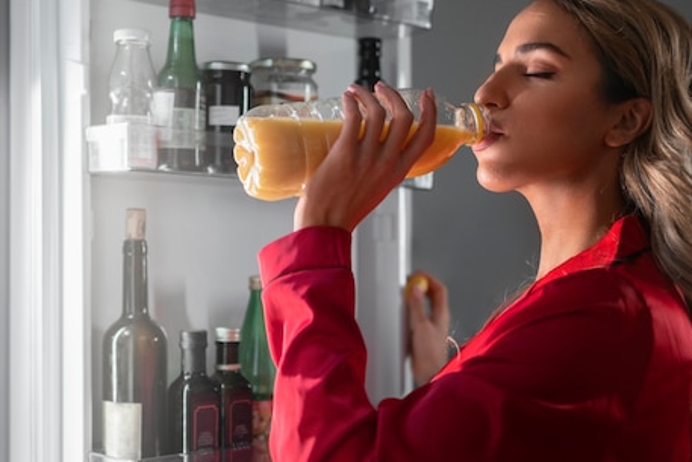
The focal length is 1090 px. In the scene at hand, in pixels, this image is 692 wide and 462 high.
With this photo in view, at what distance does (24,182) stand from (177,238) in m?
0.26

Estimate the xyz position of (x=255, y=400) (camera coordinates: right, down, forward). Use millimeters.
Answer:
(-137, 257, 1638)

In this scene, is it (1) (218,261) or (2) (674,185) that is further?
(1) (218,261)

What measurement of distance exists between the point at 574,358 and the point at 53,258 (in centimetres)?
82

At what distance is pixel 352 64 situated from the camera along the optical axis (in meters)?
1.89

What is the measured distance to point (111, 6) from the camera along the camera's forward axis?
5.07 feet

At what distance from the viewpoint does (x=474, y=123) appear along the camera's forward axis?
1.08m

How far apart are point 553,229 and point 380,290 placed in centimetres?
82

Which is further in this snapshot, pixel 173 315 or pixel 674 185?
pixel 173 315

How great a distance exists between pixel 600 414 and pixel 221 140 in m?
0.84

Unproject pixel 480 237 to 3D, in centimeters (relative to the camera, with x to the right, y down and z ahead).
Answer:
(32, 1, 259)

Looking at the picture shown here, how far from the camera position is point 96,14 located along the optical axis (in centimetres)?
153

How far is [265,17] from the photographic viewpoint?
5.70 feet

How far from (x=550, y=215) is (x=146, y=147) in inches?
22.9

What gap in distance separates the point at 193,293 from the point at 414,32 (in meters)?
0.61

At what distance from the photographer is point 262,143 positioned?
1.02 metres

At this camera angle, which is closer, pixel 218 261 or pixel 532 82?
pixel 532 82

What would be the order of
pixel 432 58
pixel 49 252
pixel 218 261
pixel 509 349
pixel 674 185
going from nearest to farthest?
pixel 509 349 < pixel 674 185 < pixel 49 252 < pixel 218 261 < pixel 432 58

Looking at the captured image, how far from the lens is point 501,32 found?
2587 mm

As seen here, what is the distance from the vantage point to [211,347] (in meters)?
1.66

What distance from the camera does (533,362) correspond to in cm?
83

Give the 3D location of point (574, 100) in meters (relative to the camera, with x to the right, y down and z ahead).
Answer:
(0.22, -0.12, 1.05)

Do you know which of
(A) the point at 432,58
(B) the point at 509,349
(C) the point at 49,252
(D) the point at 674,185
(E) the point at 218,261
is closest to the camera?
(B) the point at 509,349
